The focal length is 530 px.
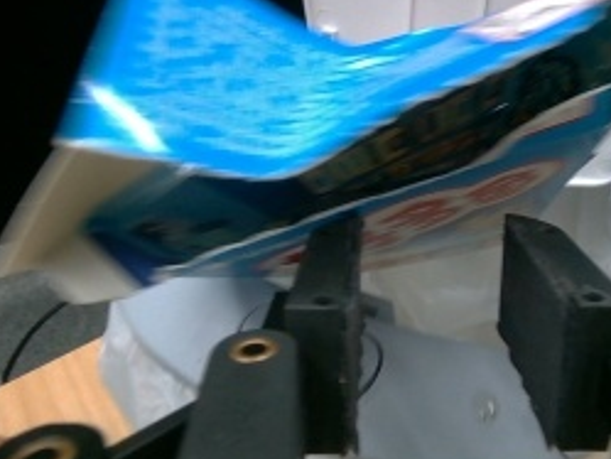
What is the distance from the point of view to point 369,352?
141 millimetres

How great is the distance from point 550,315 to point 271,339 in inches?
1.62

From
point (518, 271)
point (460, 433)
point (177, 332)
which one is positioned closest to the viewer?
point (518, 271)

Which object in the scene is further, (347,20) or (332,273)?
(347,20)

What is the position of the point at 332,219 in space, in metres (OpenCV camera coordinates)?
(0.005, -0.002, 0.101)

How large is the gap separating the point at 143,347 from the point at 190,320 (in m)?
0.016

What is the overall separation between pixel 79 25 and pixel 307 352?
4.613 feet

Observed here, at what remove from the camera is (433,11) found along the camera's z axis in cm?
22.4

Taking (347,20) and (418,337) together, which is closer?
(418,337)

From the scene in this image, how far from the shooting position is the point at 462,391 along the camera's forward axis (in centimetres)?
12.9

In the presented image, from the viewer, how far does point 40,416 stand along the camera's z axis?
0.430 m

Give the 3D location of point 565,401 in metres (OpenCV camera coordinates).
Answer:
(0.038, 0.025, 0.073)

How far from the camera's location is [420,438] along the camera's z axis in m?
0.126

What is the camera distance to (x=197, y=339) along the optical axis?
0.155 m

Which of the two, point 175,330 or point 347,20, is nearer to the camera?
point 175,330

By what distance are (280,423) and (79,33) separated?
1426 mm

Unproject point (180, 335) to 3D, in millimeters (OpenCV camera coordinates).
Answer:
(-35, 30, 158)

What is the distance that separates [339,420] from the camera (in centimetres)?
7.6

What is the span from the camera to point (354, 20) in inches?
9.64

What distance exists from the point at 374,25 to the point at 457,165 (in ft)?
0.563

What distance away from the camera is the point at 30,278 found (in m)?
1.522

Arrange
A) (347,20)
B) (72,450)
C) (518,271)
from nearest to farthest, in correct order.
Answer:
(72,450) → (518,271) → (347,20)

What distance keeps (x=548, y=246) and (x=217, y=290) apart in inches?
4.09
